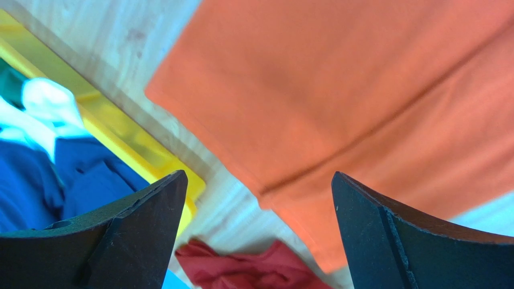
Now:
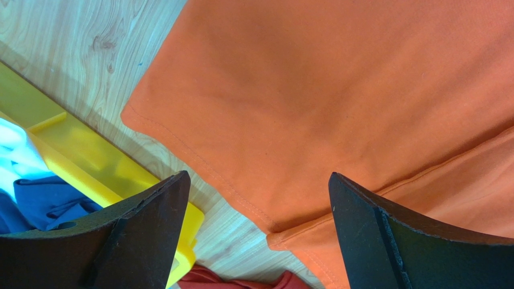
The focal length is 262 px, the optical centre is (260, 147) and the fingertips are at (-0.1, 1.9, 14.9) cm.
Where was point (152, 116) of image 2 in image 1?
[169, 91]
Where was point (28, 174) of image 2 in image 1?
[66, 135]
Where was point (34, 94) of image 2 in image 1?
[77, 78]
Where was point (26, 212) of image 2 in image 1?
[59, 167]
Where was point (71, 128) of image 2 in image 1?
[103, 104]
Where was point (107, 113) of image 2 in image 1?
[132, 92]
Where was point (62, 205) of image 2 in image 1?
[89, 162]
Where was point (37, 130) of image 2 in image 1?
[79, 100]
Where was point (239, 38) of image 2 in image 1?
[240, 26]
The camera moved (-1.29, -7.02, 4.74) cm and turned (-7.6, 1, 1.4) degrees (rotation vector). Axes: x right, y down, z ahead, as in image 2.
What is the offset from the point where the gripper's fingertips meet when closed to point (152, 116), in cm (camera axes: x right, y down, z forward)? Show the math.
Same point in image 1: (169, 91)
Lens distortion: small
Corrected for the turn = (169, 91) rotated by (7.6, -1, -1.4) degrees = (158, 55)
Shift in y = 55 − 116 = -61 px
Pixels from centre = 55 − 147 = -92 px
Depth = (focal length × move down − pixels from centre × move ahead) ÷ shift = (262 × (-7.02) − (-92) × 4.74) ÷ (-61) = (-1839.24 − (-436.08)) ÷ (-61) = -1403.16 ÷ (-61) = 23.0 cm
Right of the camera = (x − centre x) × depth ÷ focal length = (152 − 260) × 23.0 ÷ 262 = -9.5 cm
Down from the camera = (y − centre y) × depth ÷ focal length = (116 − 147) × 23.0 ÷ 262 = -2.7 cm
Offset = (right, down, depth) − fingertips = (-9.5, -2.7, 23.0) − (-0.1, 1.9, 14.9) = (-9.4, -4.6, 8.1) cm
Between the fingers? no
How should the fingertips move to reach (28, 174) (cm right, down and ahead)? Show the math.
Same point in image 1: (66, 135)
Lens distortion: small
Corrected for the turn = (66, 135) rotated by (7.6, -1, -1.4) degrees = (55, 104)
Shift in y = 104 − 174 = -70 px
Pixels from centre = 104 − 147 = -43 px
Depth = (focal length × move down − pixels from centre × move ahead) ÷ shift = (262 × (-7.02) − (-43) × 4.74) ÷ (-70) = (-1839.24 − (-203.82)) ÷ (-70) = -1635.42 ÷ (-70) = 23.4 cm
Right of the camera ≈ -21.0 cm
Down from the camera ≈ 2.5 cm
Offset = (right, down, depth) − fingertips = (-21.0, 2.5, 23.4) − (-0.1, 1.9, 14.9) = (-20.9, 0.6, 8.5) cm
Between the fingers? no
